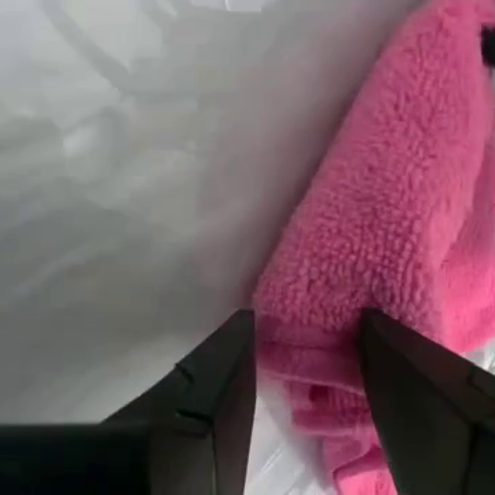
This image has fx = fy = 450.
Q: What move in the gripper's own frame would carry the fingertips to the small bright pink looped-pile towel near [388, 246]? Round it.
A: 2cm right, 2cm up, 1cm forward
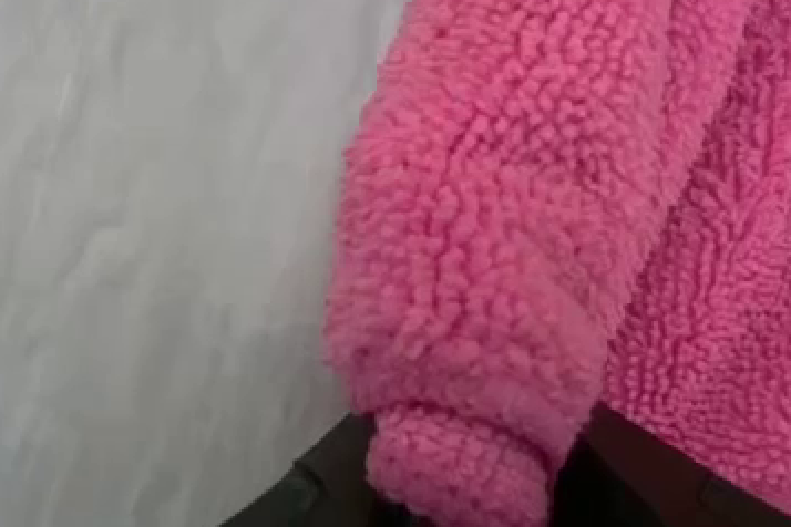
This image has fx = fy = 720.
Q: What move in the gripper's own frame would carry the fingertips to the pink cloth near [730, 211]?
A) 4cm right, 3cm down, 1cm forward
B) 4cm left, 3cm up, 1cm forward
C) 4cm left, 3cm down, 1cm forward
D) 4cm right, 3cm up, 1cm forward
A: D
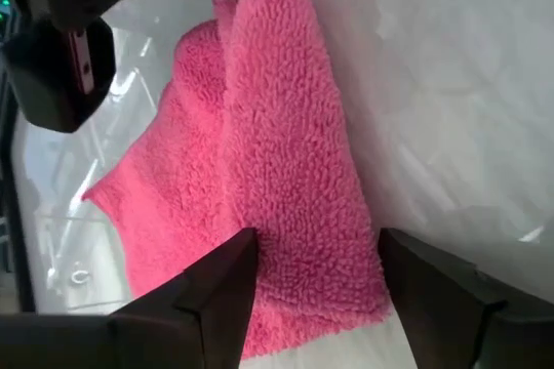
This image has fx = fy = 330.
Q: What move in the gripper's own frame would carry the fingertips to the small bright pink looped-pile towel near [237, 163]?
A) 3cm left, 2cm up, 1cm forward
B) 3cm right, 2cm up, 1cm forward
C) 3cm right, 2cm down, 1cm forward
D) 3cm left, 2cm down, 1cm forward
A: A
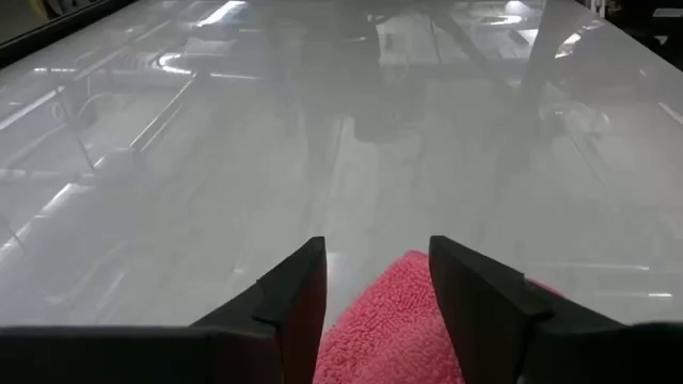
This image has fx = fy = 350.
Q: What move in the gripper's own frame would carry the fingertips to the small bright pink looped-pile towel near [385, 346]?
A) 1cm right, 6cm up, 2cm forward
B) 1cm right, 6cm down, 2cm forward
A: B
